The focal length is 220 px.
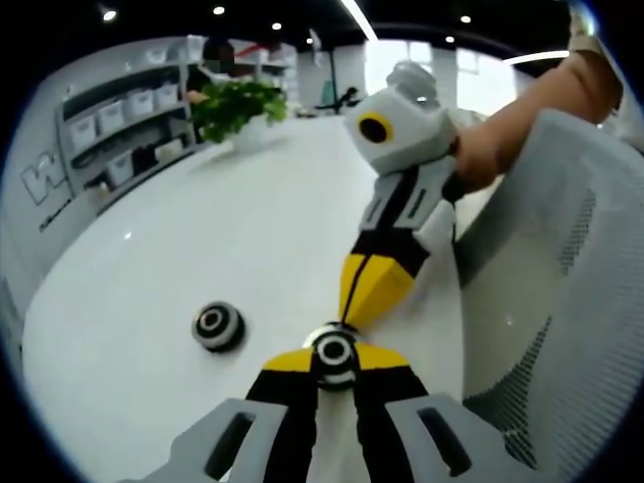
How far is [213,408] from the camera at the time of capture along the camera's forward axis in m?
0.103

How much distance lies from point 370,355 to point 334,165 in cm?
42.2

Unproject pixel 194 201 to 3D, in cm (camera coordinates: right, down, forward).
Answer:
(-27.4, -8.8, 40.2)

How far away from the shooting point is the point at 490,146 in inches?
5.37

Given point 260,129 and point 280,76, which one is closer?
point 260,129

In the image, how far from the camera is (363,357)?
0.295 feet

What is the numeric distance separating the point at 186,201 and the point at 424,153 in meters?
0.467

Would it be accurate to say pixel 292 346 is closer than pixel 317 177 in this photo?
Yes

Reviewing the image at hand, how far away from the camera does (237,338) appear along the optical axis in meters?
0.145

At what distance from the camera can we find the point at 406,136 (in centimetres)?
12.7

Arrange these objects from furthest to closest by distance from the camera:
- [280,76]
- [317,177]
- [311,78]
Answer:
[311,78], [280,76], [317,177]

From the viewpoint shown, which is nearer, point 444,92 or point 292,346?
point 292,346

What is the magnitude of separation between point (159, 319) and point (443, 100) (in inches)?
213.10

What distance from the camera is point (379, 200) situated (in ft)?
0.556

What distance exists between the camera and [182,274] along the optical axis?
218 millimetres

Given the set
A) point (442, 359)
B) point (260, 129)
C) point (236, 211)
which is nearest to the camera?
point (442, 359)

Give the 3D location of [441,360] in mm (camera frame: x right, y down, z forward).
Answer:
(83, 82, 118)

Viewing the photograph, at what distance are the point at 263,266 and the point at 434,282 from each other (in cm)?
16.7

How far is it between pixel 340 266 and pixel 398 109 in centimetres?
14.5

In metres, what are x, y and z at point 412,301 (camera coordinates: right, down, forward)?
(0.074, 0.049, 0.163)

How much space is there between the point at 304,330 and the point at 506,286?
0.183 m

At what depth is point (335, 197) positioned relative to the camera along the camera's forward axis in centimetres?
32.4

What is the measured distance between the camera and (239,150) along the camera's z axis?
712mm
